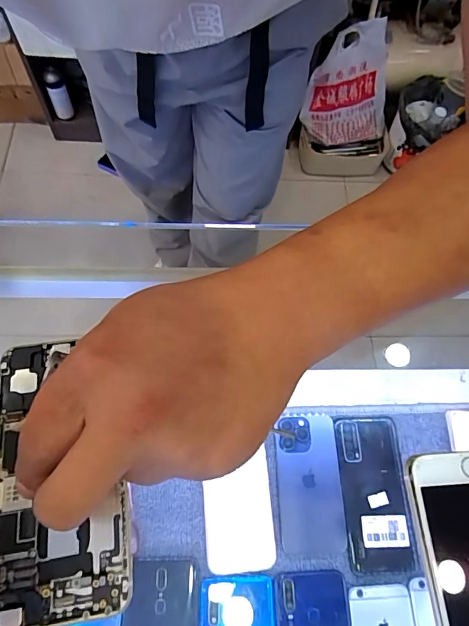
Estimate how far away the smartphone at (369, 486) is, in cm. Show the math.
Edges: (364, 418), (383, 573)
True size across the view ~ 17.9 cm
Size in pixels = sqrt((383 - 364)**2 + (573 - 418)**2) = 156 px
Focal length ~ 420 px
Depth = focal length * true size / size in pixels = 420 * 17.9 / 156 = 48.2 cm
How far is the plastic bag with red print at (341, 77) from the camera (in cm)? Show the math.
Edges: (351, 25), (347, 144)
True size across the view ~ 38.4 cm
Size in pixels = sqrt((351 - 347)**2 + (144 - 25)**2) = 119 px
Depth = focal length * true size / size in pixels = 420 * 38.4 / 119 = 135.5 cm
